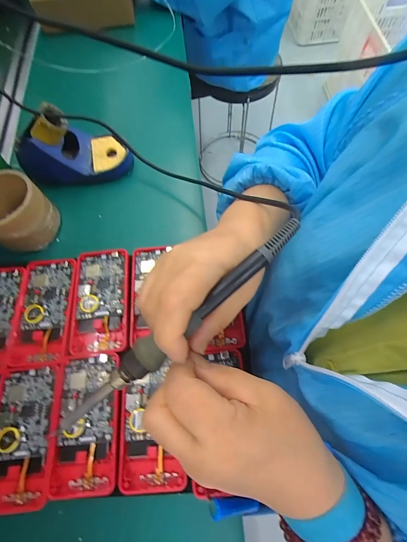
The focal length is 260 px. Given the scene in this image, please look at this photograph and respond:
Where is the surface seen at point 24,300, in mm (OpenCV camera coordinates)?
(-211, 35, 309)

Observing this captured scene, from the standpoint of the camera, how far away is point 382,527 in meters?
0.158

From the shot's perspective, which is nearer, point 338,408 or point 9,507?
point 338,408

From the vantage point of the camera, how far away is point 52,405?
0.268 metres

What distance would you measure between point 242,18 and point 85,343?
838 millimetres

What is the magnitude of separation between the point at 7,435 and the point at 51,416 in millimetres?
42

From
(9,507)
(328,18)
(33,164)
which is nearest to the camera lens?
(9,507)

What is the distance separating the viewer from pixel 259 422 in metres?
0.147

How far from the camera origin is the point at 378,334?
182 mm

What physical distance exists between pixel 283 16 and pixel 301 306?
874 mm

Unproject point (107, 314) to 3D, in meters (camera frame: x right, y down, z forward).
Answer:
(-0.110, 0.050, 0.301)

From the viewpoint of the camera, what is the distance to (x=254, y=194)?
0.896 ft

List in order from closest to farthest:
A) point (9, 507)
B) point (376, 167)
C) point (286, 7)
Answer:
point (376, 167) → point (9, 507) → point (286, 7)

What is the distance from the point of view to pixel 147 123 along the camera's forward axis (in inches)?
24.70

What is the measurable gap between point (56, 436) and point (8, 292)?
17.4 cm

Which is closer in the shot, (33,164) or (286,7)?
(33,164)

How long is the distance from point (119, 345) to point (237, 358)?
130 millimetres

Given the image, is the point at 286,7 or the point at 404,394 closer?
the point at 404,394

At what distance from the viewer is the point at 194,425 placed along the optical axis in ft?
0.465

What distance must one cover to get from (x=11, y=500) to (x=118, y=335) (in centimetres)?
17.1

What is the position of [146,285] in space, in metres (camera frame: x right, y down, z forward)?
(-0.043, 0.011, 0.194)

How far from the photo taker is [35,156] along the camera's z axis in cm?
35.2

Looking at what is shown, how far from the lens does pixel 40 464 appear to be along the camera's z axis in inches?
9.89
